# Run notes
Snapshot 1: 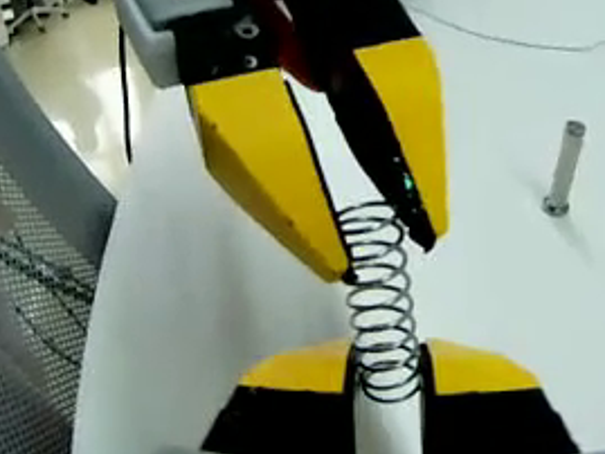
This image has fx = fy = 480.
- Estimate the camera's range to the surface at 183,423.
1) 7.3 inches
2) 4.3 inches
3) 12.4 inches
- 1
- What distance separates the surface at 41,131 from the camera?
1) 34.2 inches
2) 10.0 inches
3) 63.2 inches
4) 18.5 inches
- 2
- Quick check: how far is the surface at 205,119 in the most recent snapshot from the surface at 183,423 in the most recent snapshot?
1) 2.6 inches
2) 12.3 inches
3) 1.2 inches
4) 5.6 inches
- 4
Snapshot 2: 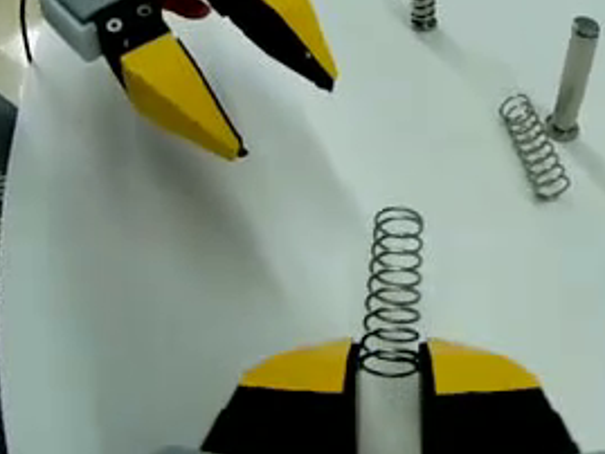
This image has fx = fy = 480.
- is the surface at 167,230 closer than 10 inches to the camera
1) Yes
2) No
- 1
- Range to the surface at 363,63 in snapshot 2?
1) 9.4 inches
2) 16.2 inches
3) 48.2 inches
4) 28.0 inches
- 1
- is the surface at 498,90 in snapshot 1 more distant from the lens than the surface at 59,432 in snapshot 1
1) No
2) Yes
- 2
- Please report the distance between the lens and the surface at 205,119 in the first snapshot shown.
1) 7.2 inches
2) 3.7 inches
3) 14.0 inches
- 2
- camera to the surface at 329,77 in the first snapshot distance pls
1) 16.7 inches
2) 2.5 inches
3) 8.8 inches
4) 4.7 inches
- 4
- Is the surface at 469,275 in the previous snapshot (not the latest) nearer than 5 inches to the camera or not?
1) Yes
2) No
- 2
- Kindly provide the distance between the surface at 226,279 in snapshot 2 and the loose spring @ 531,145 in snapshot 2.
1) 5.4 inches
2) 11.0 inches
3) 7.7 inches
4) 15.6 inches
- 1
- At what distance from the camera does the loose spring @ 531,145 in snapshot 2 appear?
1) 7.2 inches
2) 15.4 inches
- 1
